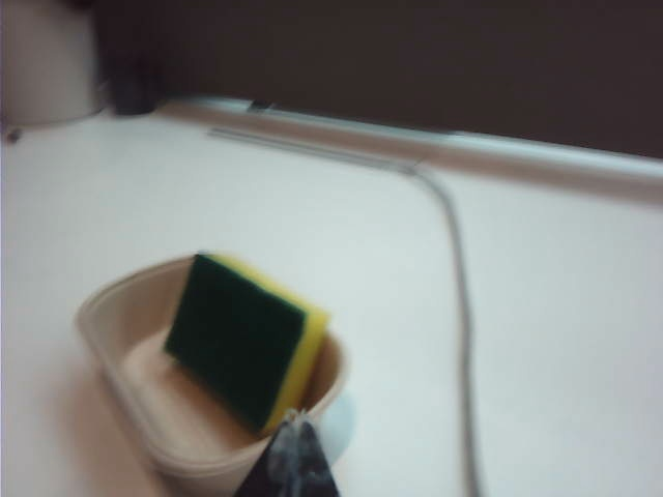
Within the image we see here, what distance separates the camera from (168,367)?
1.085 feet

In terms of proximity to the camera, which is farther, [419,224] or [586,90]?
[586,90]

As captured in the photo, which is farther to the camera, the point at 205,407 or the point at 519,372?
the point at 519,372

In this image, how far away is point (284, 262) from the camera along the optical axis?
449mm

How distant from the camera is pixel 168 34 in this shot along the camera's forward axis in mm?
925

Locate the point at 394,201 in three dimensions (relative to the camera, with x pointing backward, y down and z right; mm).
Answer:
(-565, -55, 68)

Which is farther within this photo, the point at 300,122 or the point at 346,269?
the point at 300,122

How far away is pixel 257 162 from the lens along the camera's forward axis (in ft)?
2.269

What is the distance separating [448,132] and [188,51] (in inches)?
21.06

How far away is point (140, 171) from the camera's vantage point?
0.665 m

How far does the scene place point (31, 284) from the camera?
1.393ft

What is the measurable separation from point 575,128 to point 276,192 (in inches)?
16.00

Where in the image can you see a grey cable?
(462, 300)

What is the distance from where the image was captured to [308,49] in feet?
2.562

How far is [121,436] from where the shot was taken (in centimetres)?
28.2

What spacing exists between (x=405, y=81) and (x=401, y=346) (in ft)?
1.642

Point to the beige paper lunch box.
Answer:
[156,414]

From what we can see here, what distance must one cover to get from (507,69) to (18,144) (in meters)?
0.778

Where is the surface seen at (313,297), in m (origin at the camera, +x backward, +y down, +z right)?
(-0.398, 0.043, -0.020)

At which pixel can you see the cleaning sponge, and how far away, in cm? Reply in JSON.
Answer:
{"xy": [246, 338], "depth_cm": 28.2}
